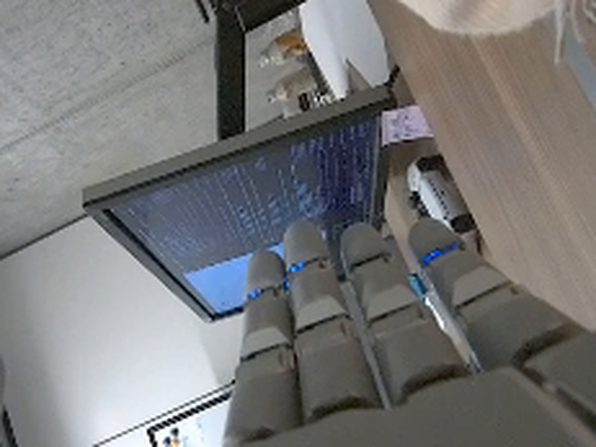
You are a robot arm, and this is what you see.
Guess how far the spot at pixel 58,117 is from the lens. -> 1.69 m
Give me the range from the camera to the spot at pixel 122,368. -> 2.26 m
depth of the spot at pixel 259,241 -> 0.91 m
Is the spot at pixel 109,332 at a shallower depth than the spot at pixel 179,52? (Y/N) -> N
I'd like to know the distance between the spot at pixel 138,337 and the spot at pixel 58,117. -> 0.95 m
Which is farther from the spot the photo was taken from, the spot at pixel 65,71 or the spot at pixel 138,337? -> the spot at pixel 138,337
How long would a straight line from the spot at pixel 122,368 to the spot at pixel 65,71 be? -> 1.19 m
